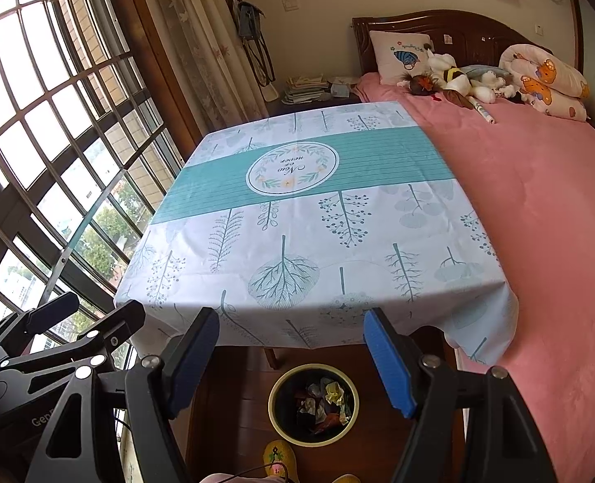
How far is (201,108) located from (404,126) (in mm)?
962

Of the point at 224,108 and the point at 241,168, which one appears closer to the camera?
the point at 241,168

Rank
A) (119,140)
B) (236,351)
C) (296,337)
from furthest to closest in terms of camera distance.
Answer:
(236,351) > (119,140) > (296,337)

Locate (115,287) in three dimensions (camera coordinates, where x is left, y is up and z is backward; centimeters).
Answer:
(58.8, -15.1, -65.8)

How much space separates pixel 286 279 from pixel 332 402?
526 mm

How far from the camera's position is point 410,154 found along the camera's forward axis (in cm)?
48.3

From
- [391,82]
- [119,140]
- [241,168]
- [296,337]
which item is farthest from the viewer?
[391,82]

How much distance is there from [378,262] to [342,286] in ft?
0.203

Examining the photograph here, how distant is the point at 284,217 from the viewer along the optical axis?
0.438 m

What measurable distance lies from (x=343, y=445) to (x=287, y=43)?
2079 millimetres

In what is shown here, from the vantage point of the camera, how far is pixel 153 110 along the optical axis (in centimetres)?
86.7

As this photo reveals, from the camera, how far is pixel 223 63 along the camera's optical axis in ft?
3.184

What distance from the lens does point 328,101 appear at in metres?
1.277

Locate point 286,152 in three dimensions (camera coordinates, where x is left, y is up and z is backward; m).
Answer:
(0.025, 0.213, -0.586)

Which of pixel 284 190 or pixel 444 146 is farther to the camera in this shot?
pixel 444 146

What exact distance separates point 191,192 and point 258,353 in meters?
0.706

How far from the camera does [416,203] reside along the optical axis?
39.0 cm

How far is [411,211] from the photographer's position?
0.382 meters

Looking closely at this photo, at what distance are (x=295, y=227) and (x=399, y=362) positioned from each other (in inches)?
13.74

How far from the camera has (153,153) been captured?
890 millimetres

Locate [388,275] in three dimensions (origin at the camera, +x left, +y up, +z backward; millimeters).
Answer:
(-121, -45, -320)

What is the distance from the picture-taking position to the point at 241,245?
0.419m

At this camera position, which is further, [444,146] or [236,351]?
[236,351]
